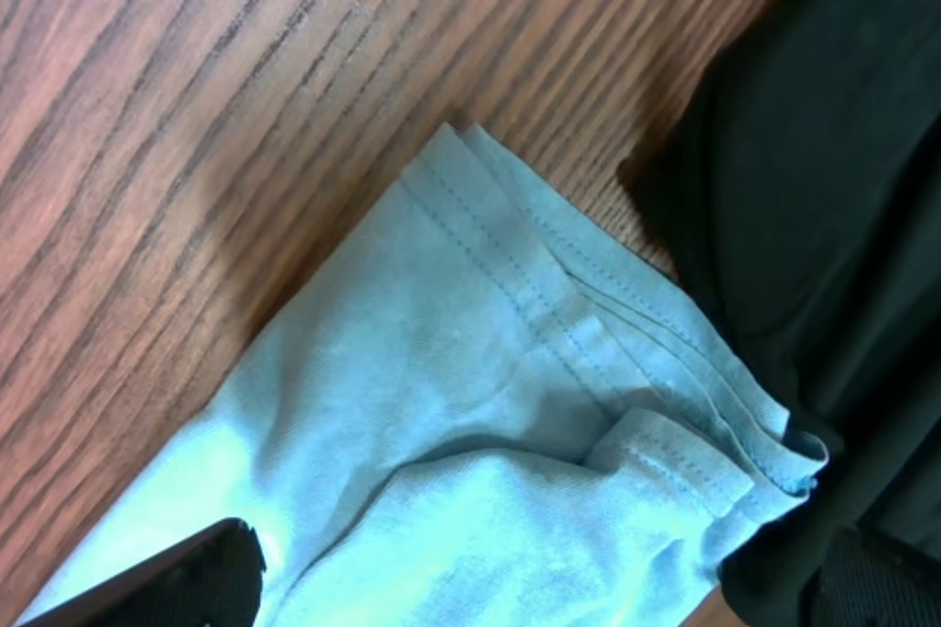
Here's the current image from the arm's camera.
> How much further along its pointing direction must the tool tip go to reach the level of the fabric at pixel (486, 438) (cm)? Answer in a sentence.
In the pointing direction, the distance still to close between the jaws and the fabric at pixel (486, 438) is 7.0 cm.
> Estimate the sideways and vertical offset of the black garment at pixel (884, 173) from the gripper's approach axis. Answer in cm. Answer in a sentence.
The gripper should go 8.3 cm to the right and 4.6 cm up.
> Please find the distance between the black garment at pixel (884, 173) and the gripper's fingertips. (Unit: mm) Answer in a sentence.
Right now, the black garment at pixel (884, 173) is 123 mm from the gripper tips.
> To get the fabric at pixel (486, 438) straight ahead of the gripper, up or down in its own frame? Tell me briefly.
Go down.
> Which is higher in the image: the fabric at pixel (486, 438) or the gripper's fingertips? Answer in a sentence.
In the image, the fabric at pixel (486, 438) appears higher than the gripper's fingertips.
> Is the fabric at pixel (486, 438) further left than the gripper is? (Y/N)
Y
